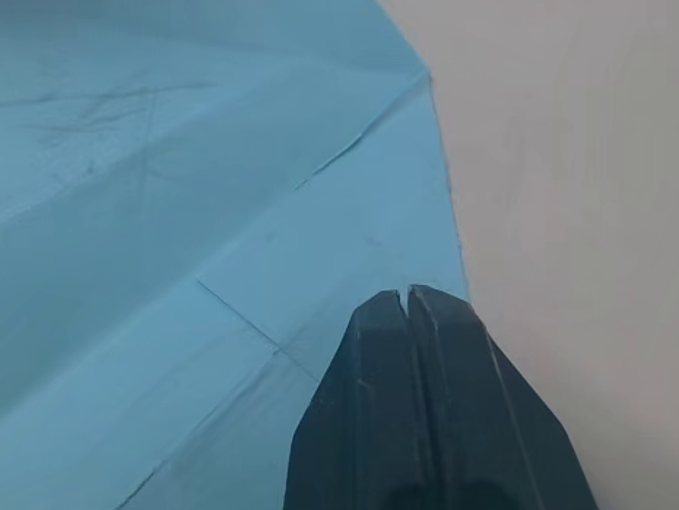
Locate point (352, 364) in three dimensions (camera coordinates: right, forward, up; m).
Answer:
(0.002, 0.071, -0.014)

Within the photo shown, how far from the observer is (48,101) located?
12.9 cm

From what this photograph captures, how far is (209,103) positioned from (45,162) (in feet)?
0.121

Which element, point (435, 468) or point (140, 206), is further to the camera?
point (140, 206)

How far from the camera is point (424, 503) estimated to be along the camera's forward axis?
0.059 metres

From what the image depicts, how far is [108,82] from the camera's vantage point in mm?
133

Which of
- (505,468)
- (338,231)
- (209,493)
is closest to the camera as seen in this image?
(505,468)

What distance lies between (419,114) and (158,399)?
8.2 cm

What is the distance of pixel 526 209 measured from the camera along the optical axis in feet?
0.380

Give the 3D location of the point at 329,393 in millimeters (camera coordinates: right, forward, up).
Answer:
(-1, 72, -17)

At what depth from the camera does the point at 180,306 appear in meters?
0.107

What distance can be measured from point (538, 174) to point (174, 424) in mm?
86

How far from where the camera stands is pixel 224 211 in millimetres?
117

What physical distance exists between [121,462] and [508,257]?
77 mm

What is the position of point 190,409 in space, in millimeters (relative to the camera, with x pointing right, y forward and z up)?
(-24, 91, -24)

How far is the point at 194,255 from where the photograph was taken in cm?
11.3

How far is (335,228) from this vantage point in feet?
0.377

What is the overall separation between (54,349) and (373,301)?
0.056m

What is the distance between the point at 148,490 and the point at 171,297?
3.5cm

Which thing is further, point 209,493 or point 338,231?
point 338,231

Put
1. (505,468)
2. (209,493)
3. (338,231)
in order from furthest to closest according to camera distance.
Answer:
(338,231), (209,493), (505,468)

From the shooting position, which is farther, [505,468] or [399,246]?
[399,246]

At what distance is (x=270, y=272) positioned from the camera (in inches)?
4.37
